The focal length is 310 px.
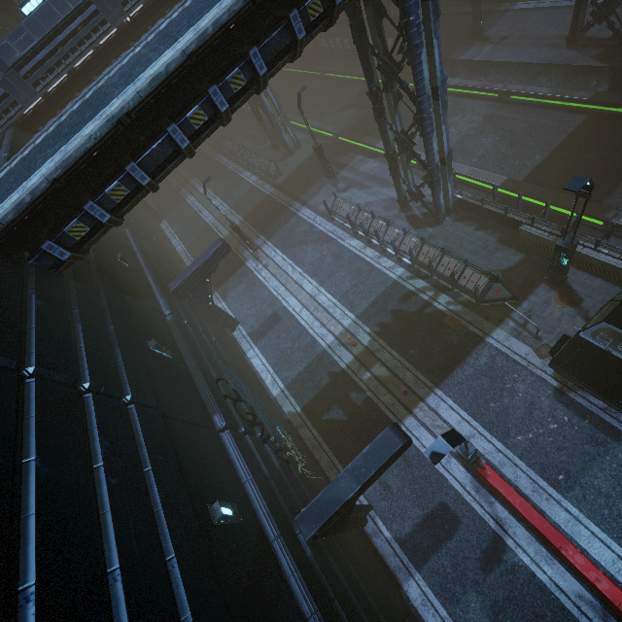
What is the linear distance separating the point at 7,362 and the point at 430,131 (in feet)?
47.0

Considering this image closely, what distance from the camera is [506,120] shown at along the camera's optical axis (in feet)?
62.8

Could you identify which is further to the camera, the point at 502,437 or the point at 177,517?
the point at 502,437

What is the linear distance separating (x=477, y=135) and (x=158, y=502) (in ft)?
79.0

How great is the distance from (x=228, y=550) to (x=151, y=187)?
8.38m

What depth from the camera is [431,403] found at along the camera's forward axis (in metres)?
12.5

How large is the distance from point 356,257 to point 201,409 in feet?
39.2

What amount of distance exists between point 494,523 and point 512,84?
78.3ft

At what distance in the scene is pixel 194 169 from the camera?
107 feet

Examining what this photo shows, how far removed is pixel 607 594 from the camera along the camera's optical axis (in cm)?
790

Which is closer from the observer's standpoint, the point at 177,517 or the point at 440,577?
the point at 177,517

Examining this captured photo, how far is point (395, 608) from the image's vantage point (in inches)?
359

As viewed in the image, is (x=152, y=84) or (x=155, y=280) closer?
(x=152, y=84)

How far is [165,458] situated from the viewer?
238 inches

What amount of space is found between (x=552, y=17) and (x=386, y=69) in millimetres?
18415

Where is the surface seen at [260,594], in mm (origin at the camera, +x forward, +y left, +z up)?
(5637, 907, -5135)

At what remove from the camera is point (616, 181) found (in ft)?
47.8

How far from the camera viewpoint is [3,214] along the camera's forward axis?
20.2 feet

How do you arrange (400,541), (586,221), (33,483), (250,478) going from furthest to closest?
(586,221) > (400,541) > (250,478) > (33,483)

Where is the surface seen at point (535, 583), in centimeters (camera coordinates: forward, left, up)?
(905, -652, -793)

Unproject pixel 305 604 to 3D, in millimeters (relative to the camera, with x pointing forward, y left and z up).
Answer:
(6238, 107, -5878)

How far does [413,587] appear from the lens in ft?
33.2

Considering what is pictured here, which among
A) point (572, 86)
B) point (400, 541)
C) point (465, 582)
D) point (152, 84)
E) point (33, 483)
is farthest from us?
point (572, 86)
